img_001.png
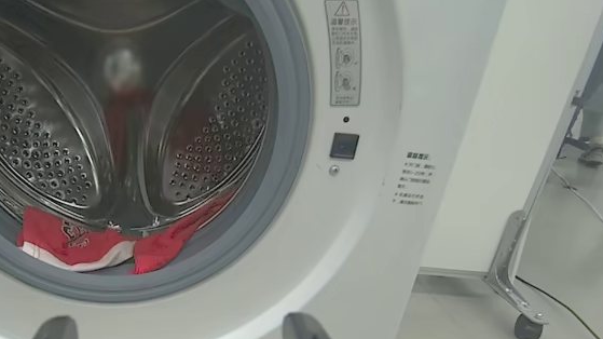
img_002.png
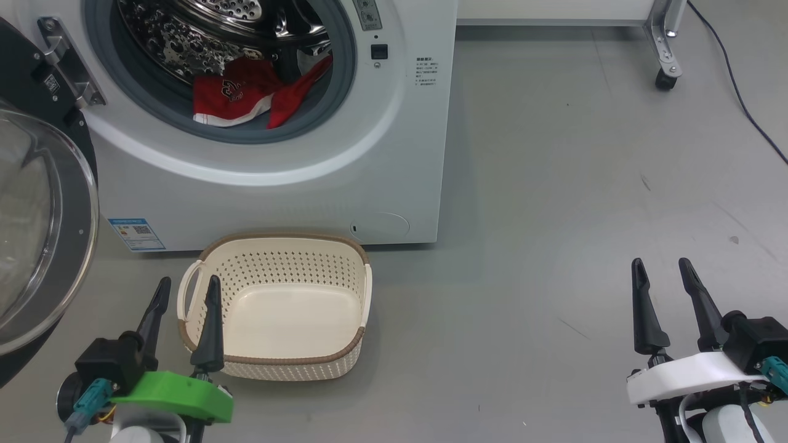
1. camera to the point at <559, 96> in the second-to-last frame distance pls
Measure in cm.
121.2 cm.
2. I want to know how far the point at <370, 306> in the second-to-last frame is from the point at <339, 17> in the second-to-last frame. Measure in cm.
25.7 cm.
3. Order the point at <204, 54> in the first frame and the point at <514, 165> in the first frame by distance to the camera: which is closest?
The point at <204, 54> in the first frame.
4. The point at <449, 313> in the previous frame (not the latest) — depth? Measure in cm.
128.0 cm.
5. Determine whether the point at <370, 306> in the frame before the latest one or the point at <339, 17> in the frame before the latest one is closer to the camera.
The point at <339, 17> in the frame before the latest one.
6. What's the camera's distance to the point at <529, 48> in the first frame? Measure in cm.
116.0 cm.
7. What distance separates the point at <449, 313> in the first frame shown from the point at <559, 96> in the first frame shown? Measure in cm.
49.5 cm.
